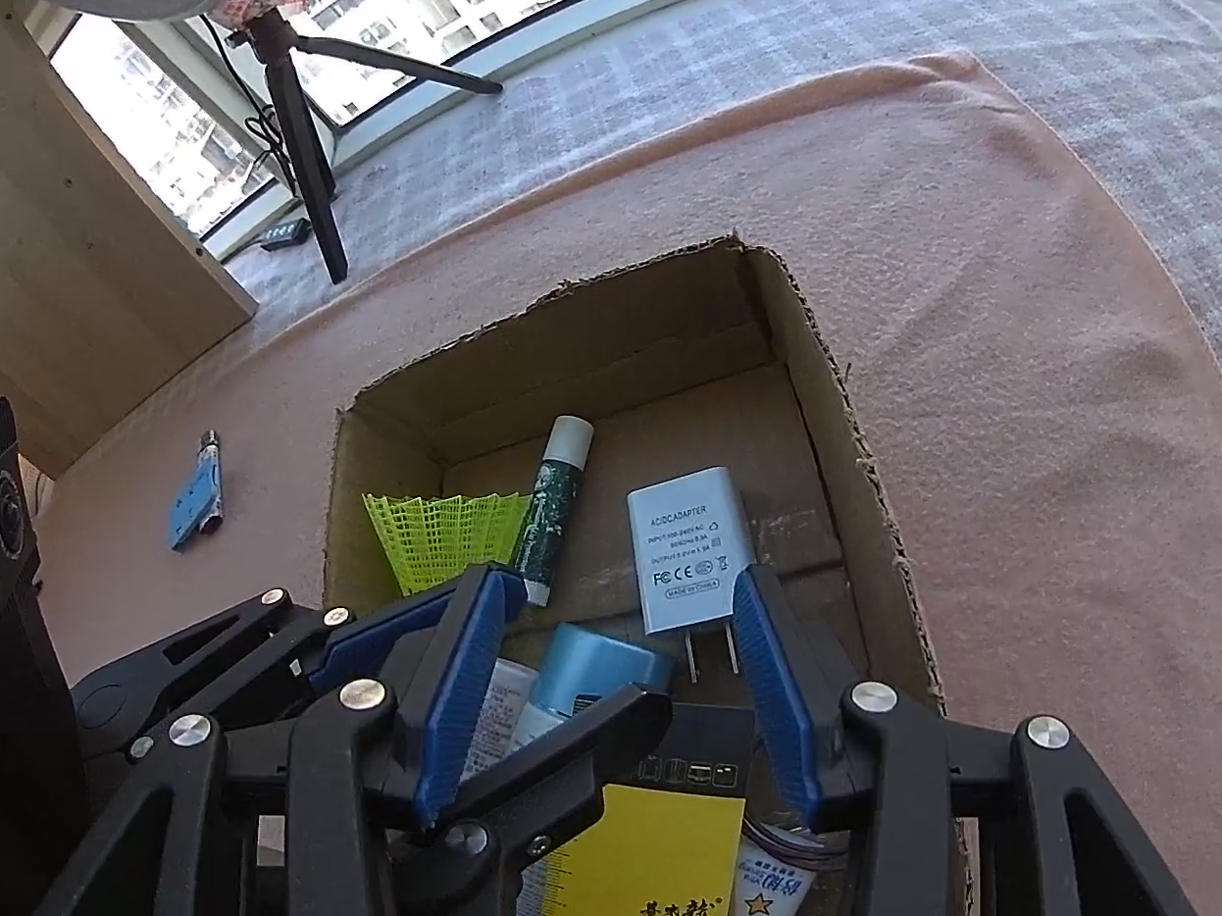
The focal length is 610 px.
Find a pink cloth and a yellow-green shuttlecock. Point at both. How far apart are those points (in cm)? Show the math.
Pink cloth: at (1055, 381), depth ≈ 17.5 cm
Yellow-green shuttlecock: at (442, 538), depth ≈ 19.2 cm
Gap across the image ≈ 22.1 cm
Depth gap = 19.2 − 17.5 = 1.7 cm
Straight-line distance = √(gap across the image² + depth gap²) = √(22.1² + 1.7²) = 22.2 cm
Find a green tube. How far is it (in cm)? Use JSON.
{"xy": [552, 499], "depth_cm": 21.5}
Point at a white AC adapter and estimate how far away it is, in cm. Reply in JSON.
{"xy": [689, 550], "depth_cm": 17.6}
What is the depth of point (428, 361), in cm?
21.0
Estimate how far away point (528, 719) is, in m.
0.174
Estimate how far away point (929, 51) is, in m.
0.272
